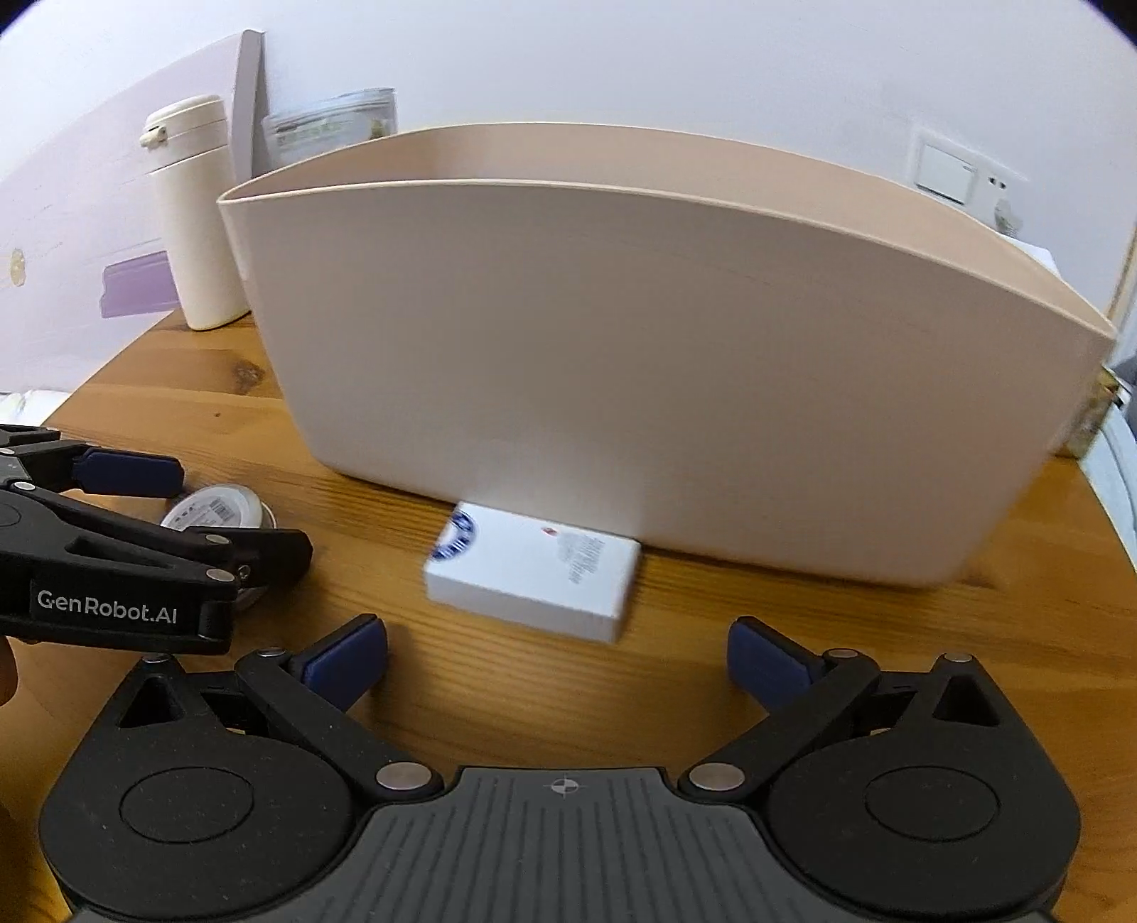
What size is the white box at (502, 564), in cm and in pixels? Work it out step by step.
Physical size ≈ 6.0 cm
Edge pixels: (434, 549), (626, 593)
Size in pixels = √((626 - 434)² + (593 - 549)²) = 197 px
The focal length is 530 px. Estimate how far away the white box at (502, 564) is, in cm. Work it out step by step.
Distance from the camera = focal length × physical size / size in pixels = 530 × 6.0 / 197 = 16.1 cm
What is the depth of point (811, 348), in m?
0.102
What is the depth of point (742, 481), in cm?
13.6
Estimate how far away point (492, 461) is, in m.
0.156
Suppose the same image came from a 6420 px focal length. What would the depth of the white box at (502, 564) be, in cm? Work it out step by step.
Distance from the camera = focal length × physical size / size in pixels = 6420 × 6.0 / 197 = 195.5 cm
